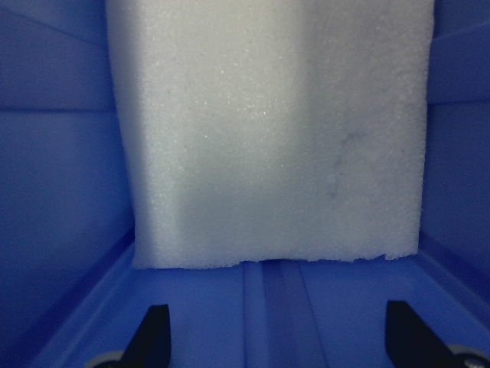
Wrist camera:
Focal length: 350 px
in-plane offset from the gripper's centerline to the foam at (269, 129) ... left 0.1 cm, up 8.3 cm
